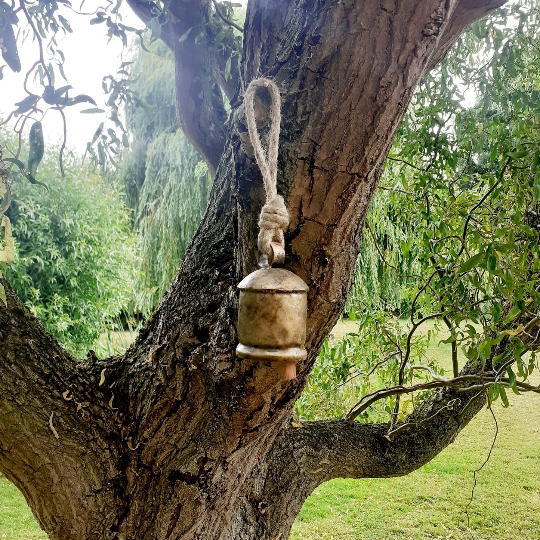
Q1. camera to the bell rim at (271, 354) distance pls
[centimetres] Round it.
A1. I'd estimate 108cm.

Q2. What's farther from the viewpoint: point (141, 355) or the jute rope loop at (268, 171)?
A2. Point (141, 355) is farther.

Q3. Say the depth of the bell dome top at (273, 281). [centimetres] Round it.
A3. The bell dome top at (273, 281) sits about 109cm away.

